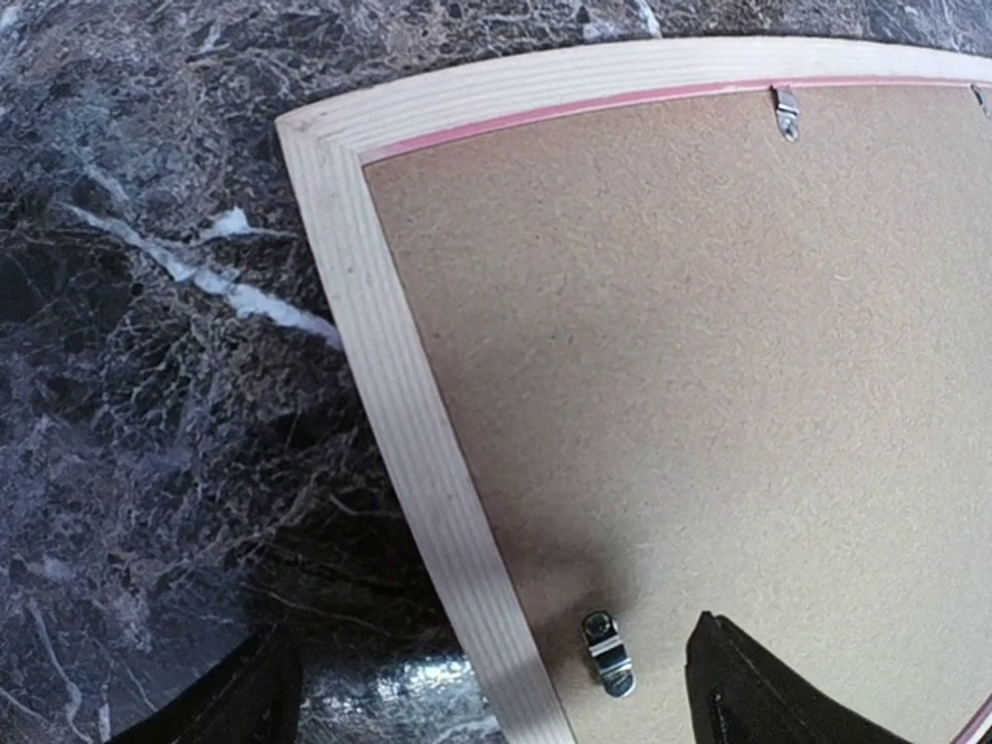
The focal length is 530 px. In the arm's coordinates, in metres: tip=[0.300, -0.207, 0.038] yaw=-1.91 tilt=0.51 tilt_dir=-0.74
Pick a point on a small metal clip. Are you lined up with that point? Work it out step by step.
Small metal clip: at (608, 651)
Where the gripper would land: (477, 621)
Offset right in the image ≈ 0.028 m
Offset up in the image ≈ -0.008 m
Image right, in the arm's axes = (cos(yaw), sin(yaw)) = (cos(-1.91), sin(-1.91)) = (-0.333, -0.943)
Image up, in the arm's axes = (-sin(yaw), cos(yaw)) = (0.943, -0.333)
Move = offset right × image right + offset up × image up = 0.028 × (-0.333, -0.943) + (-0.008) × (0.943, -0.333) = (-0.017, -0.024) m
Goal = tip + move = (0.300, -0.207) + (-0.017, -0.024) = (0.283, -0.231) m
Distance to move = √((-0.017)² + (-0.024)²) = 0.029 m
Lined up (within 0.02 m)? 0.029 ≥ 0.02, so no
